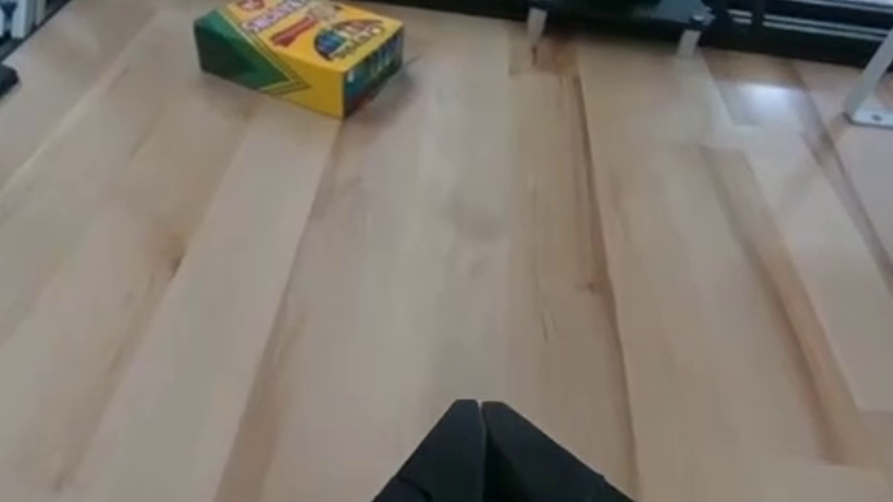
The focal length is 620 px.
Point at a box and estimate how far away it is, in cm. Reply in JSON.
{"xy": [306, 48], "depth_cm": 33.1}
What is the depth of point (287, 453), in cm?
20.6
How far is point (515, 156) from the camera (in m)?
0.330
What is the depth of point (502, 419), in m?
0.096
